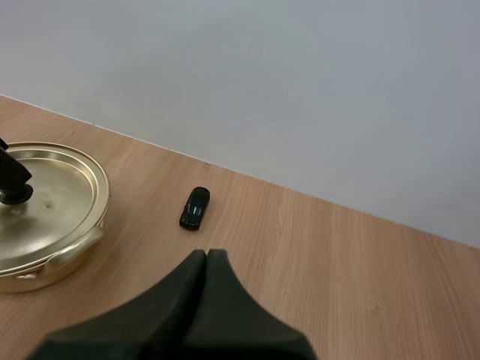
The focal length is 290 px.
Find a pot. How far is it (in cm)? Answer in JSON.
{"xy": [56, 214], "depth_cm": 28.1}
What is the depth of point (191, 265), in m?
0.098
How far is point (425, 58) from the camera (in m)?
0.314
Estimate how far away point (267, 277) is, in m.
0.357
